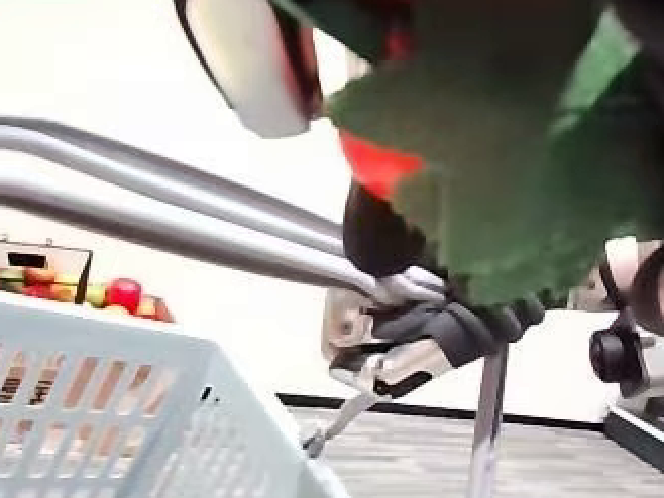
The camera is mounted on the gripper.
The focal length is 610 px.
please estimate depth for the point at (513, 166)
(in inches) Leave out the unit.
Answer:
3.0
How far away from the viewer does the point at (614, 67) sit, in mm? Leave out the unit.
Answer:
66
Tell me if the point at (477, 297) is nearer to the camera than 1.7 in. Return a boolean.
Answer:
False
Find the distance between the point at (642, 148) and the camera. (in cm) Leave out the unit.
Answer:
7.2
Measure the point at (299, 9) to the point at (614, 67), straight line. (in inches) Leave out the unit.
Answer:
1.6
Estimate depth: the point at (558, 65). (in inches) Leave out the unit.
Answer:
2.7
